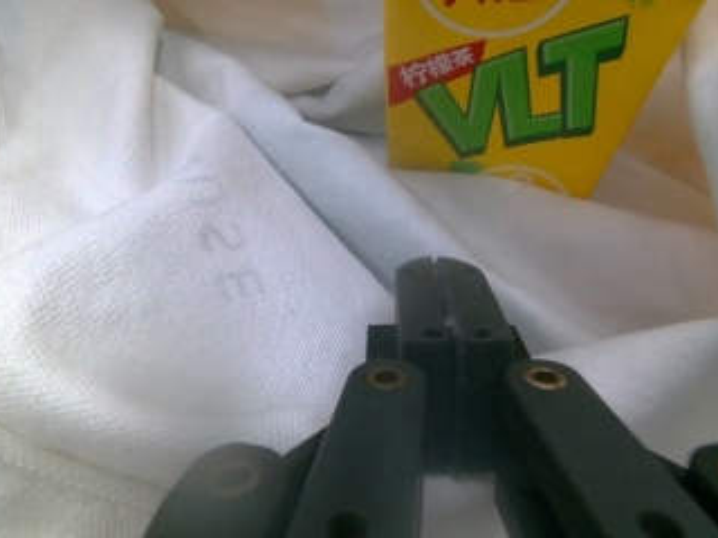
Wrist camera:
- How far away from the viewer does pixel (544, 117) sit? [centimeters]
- 12.8 centimeters
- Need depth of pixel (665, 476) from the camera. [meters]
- 0.050 meters
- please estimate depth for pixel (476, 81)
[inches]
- 4.9 inches
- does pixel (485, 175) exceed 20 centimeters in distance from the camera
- no
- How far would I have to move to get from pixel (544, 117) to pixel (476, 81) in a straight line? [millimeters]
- 21 millimeters
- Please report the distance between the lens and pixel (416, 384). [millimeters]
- 67 millimeters
